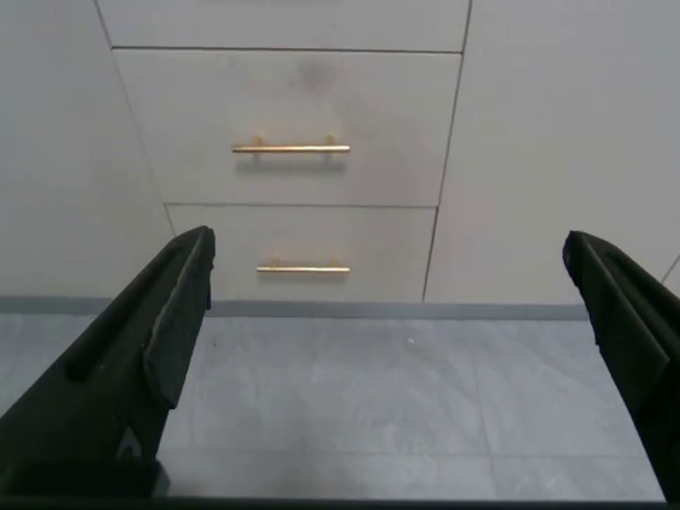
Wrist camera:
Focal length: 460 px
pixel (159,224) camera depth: 75.2 cm
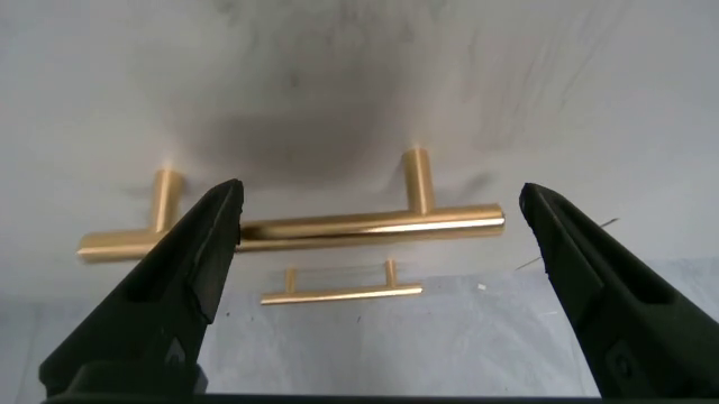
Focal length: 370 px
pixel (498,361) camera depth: 48.9 cm
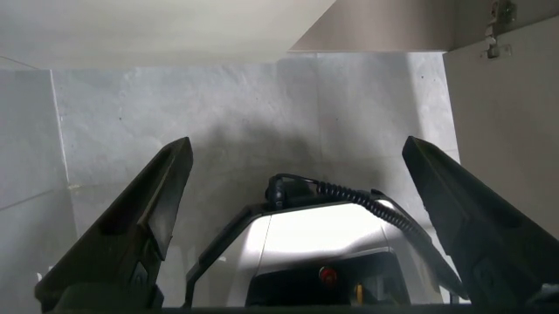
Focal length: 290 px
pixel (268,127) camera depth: 65.8 cm
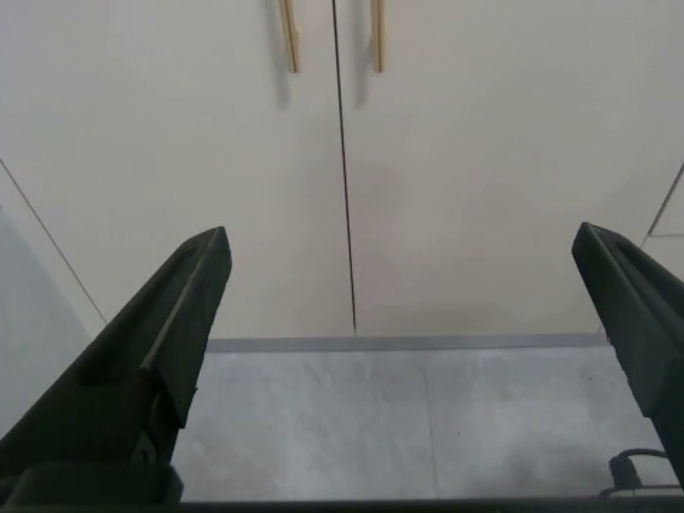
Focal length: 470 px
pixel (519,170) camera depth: 53.3 cm
